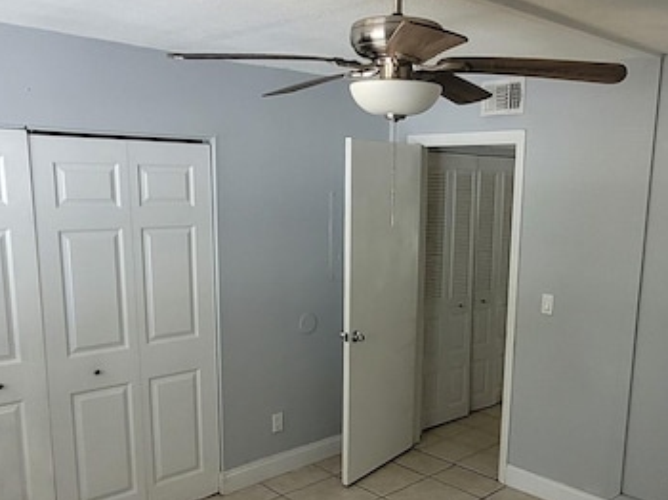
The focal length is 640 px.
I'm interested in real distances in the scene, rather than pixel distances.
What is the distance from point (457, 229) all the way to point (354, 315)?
53.4 inches

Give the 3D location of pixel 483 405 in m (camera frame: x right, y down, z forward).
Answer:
(1.22, 1.27, 5.01)

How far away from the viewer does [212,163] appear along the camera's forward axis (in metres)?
3.41

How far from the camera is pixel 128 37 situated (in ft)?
9.68

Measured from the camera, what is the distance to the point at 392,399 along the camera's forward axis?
392 centimetres

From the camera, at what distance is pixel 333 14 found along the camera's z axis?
246 cm

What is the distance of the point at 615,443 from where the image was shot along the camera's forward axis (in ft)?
10.4

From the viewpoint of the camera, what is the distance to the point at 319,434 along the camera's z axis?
13.2ft

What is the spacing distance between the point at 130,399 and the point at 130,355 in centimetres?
23

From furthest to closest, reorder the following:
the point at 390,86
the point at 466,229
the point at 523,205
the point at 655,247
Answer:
the point at 466,229, the point at 523,205, the point at 655,247, the point at 390,86

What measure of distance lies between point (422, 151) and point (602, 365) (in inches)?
66.1

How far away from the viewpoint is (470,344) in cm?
479

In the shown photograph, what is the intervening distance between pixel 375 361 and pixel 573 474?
129 centimetres

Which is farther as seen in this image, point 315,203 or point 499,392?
point 499,392

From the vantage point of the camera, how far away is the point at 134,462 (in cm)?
329

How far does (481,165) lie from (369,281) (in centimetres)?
159

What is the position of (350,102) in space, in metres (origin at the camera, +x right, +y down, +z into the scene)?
(0.11, -0.88, 3.93)

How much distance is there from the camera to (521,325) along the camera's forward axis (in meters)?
3.56

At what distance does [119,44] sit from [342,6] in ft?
4.06

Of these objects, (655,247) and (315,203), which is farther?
(315,203)

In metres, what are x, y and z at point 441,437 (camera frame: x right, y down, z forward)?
(0.78, 1.34, 4.40)

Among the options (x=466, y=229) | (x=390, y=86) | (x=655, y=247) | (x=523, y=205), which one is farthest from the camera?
(x=466, y=229)
